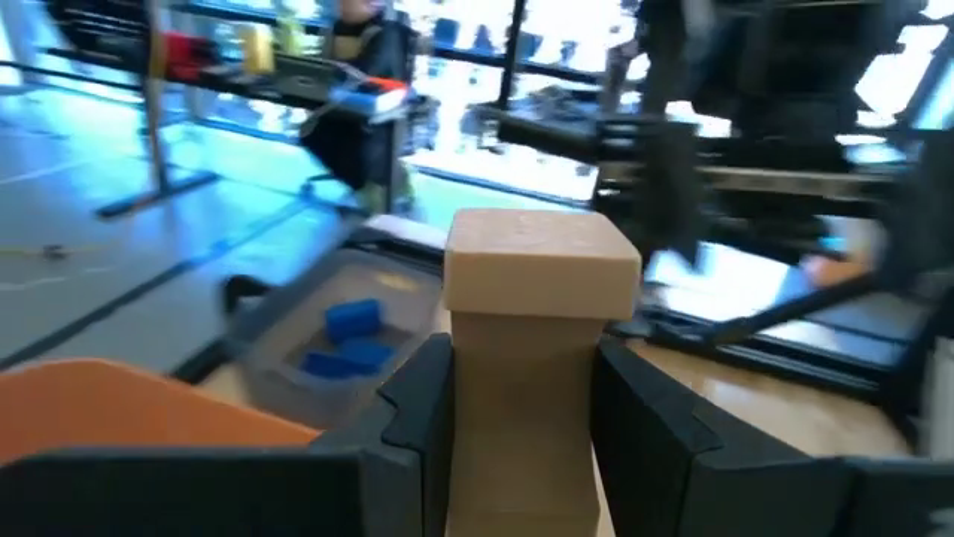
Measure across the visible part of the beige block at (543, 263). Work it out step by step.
True span ≈ 3.5 cm
Endpoints: (446, 258), (638, 268)
Apparent span = √((638 - 446)² + (268 - 258)²) = 192 px
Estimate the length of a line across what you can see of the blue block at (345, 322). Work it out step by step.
True span ≈ 6.0 cm
Endpoints: (325, 327), (380, 314)
Apparent span = √((380 - 325)² + (327 - 314)²) = 57 px
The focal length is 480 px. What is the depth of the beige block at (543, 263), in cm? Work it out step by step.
Distance from the camera = focal length · true span / apparent span = 480 · 3.5 / 192 = 8.8 cm
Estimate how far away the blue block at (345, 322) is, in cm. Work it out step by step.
Distance from the camera = focal length · true span / apparent span = 480 · 6.0 / 57 = 50.5 cm
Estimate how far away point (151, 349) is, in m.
1.717
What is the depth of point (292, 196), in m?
3.050
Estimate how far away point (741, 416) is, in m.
0.520
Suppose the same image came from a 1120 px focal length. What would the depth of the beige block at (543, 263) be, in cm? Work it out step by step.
Distance from the camera = focal length · true span / apparent span = 1120 · 3.5 / 192 = 20.4 cm
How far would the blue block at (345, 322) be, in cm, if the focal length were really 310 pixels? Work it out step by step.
Distance from the camera = focal length · true span / apparent span = 310 · 6.0 / 57 = 32.6 cm
